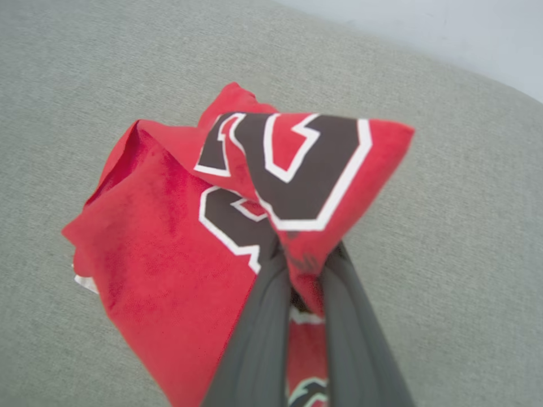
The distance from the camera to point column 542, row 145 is 275 mm.
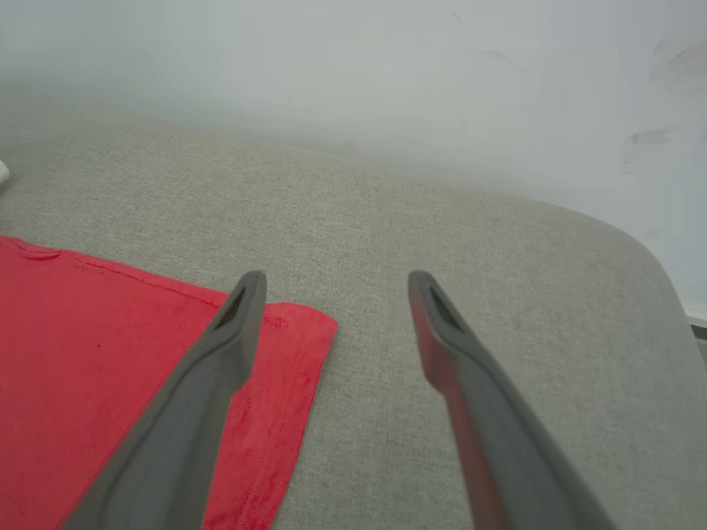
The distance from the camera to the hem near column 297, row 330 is 228 mm.
